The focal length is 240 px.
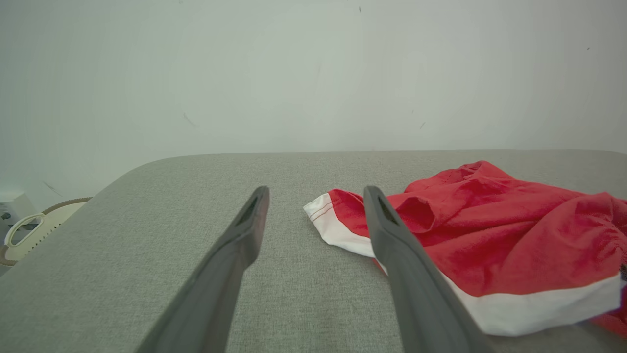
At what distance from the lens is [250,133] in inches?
22.42

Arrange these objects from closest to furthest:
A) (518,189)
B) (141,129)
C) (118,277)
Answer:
1. (118,277)
2. (518,189)
3. (141,129)

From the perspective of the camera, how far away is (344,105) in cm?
54.6

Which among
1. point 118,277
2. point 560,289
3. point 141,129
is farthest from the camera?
point 141,129

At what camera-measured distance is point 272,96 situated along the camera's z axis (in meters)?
0.533

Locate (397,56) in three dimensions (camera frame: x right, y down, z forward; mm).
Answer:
(181, -240, 503)

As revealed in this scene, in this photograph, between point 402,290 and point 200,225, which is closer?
point 402,290

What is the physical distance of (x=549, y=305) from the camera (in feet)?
0.462

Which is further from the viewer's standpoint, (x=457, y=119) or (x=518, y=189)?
(x=457, y=119)

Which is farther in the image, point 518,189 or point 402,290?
point 518,189

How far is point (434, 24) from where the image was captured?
477 mm

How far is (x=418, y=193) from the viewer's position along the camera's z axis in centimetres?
24.1

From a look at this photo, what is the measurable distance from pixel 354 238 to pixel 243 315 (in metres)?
0.108

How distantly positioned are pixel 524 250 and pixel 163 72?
0.642 metres

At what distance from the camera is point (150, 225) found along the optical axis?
0.852 feet

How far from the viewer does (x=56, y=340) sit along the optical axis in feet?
0.516

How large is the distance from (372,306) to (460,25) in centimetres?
56.5

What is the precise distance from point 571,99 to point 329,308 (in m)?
0.781

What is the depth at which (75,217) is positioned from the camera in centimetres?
29.7

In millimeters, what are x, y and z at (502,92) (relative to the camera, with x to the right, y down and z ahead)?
(445, -180, 543)

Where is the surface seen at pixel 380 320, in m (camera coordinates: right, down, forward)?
(0.048, 0.107, 0.165)

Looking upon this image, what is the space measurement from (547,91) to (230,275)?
2.567 ft

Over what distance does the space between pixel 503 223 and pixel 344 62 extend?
0.422m
